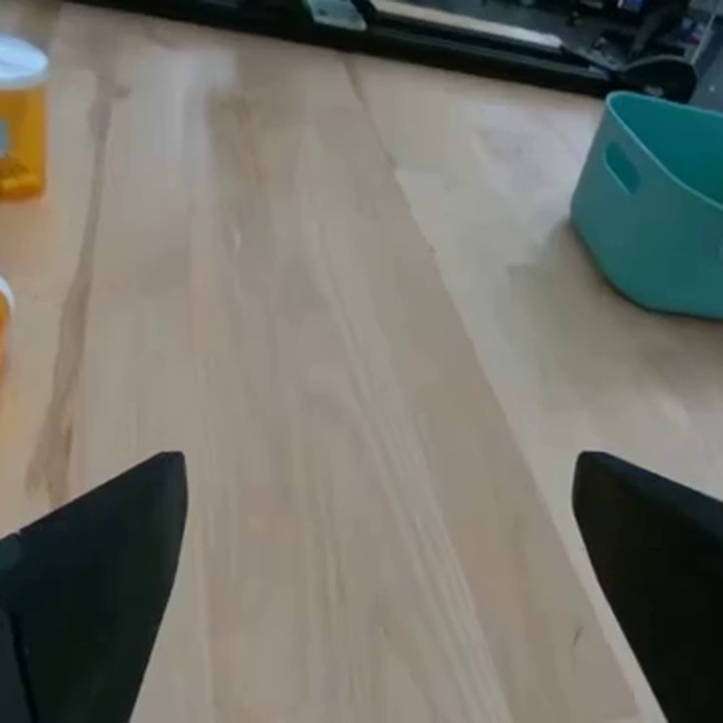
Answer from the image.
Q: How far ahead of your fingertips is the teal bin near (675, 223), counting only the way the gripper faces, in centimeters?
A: approx. 25.6 centimetres
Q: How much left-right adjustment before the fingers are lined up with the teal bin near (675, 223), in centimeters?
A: 18.1 centimetres to the right
